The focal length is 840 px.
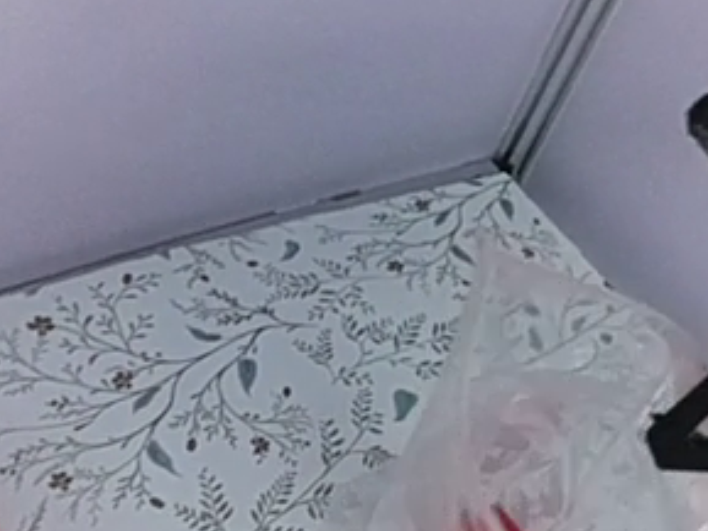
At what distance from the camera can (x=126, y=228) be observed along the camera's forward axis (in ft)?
2.13

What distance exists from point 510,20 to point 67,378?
1.607 feet

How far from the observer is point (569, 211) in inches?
34.38

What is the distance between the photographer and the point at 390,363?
63.9 cm

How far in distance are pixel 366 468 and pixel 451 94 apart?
1.233 feet

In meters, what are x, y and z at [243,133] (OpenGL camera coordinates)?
(-0.088, 0.104, -0.654)

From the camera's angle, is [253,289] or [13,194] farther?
[253,289]

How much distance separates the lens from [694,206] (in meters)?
0.75

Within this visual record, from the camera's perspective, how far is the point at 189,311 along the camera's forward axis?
62.5cm

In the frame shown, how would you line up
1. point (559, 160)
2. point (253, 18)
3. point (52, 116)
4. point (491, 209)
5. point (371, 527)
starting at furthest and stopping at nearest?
point (559, 160) → point (491, 209) → point (253, 18) → point (52, 116) → point (371, 527)

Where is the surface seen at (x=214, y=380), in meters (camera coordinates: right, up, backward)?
(-0.101, -0.081, -0.588)

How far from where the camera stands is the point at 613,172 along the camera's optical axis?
0.81m

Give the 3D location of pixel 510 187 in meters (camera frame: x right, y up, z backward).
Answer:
(0.160, 0.081, -0.841)

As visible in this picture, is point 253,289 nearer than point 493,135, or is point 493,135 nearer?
point 253,289

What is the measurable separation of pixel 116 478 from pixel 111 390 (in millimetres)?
69

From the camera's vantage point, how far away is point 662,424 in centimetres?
26.9

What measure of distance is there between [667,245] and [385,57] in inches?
13.27

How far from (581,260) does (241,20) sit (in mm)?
412

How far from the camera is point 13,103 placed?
19.81 inches

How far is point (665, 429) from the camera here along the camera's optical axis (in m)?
0.27

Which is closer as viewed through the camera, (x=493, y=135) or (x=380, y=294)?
(x=380, y=294)

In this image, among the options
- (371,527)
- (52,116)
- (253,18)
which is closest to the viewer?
(371,527)

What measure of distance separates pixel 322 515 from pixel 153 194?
0.28m
